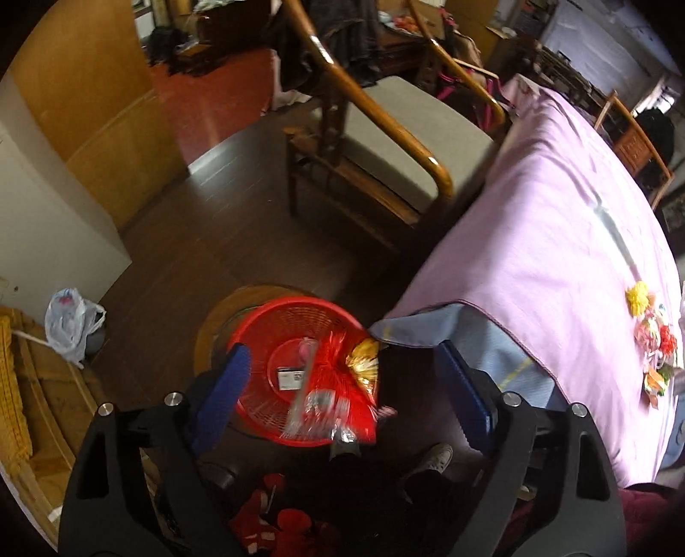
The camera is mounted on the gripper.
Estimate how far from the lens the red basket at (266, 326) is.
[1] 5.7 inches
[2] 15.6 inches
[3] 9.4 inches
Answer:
2
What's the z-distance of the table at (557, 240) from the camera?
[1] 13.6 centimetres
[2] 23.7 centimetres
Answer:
2
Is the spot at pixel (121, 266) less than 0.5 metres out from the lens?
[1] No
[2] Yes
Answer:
1
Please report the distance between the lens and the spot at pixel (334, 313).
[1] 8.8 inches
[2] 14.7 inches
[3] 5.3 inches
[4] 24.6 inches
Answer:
2
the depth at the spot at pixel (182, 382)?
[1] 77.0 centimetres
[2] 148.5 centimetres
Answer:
1
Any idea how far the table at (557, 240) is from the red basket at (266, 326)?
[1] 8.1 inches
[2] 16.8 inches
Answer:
2
